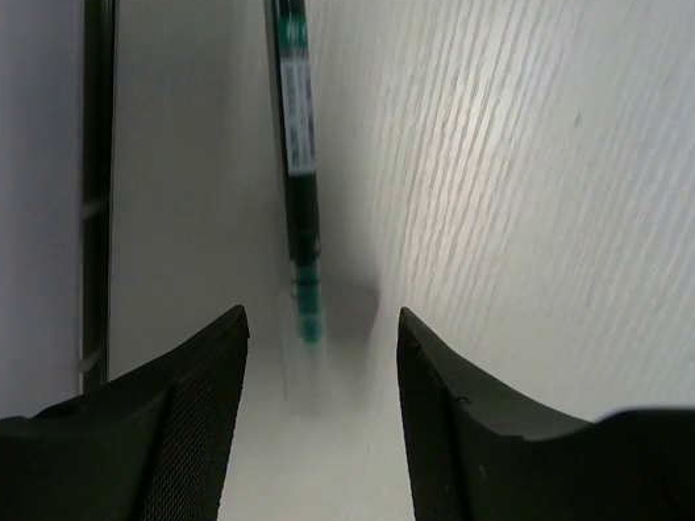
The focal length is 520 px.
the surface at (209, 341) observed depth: 11.5 centimeters
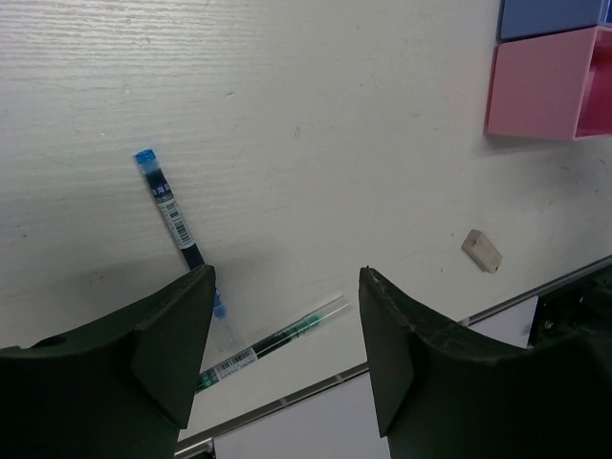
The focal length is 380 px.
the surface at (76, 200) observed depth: 19.0 centimeters
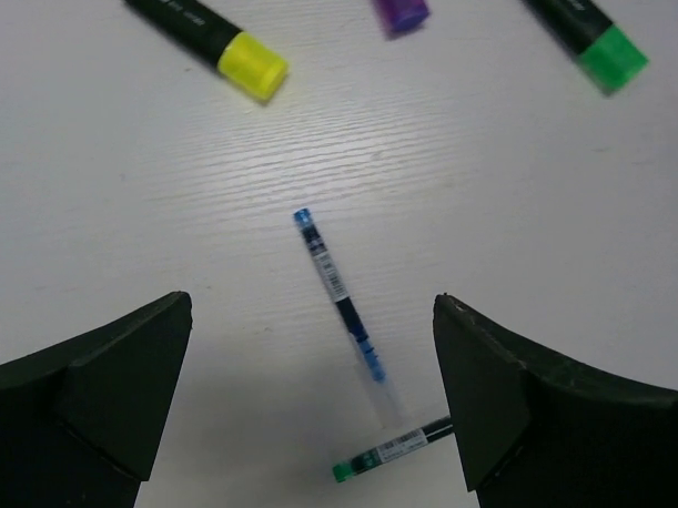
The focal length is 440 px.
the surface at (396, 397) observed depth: 26.5 centimeters
